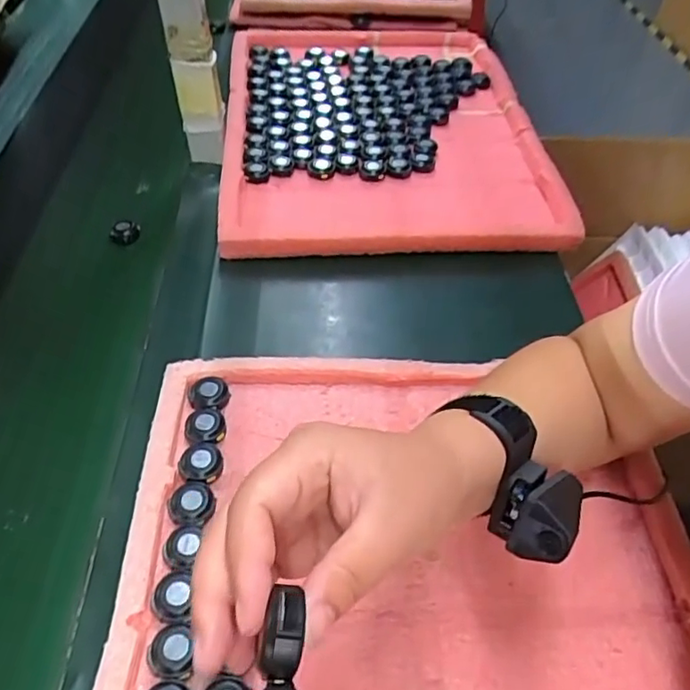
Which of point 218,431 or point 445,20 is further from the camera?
point 445,20

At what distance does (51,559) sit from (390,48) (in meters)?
0.83

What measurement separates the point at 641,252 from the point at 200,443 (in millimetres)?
960

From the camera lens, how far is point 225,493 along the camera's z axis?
0.42 m

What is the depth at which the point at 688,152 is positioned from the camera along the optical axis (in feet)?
3.34

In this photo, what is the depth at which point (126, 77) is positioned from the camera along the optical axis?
64.5 centimetres

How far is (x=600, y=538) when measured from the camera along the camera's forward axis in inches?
16.32

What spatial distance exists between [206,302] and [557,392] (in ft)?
1.11

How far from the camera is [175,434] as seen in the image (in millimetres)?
440

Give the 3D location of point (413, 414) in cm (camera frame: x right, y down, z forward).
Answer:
(5.4, 5.6, 47.4)

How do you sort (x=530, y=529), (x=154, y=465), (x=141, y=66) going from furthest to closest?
1. (x=141, y=66)
2. (x=154, y=465)
3. (x=530, y=529)

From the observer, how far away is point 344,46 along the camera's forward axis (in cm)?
94.0

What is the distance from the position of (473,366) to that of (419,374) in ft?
0.16

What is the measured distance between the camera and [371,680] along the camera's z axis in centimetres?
34.8

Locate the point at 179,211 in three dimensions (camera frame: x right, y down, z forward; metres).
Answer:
(-0.193, -0.155, 0.693)

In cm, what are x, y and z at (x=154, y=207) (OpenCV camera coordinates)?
(-22.6, -16.4, 70.6)

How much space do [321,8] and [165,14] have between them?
50.2cm

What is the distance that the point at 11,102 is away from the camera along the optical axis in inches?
34.40

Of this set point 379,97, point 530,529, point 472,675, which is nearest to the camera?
point 530,529

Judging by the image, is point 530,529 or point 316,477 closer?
point 316,477

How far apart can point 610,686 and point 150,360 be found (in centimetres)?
40.3

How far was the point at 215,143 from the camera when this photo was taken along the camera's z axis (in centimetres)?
70.3

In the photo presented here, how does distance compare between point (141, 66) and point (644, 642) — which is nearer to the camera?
point (644, 642)
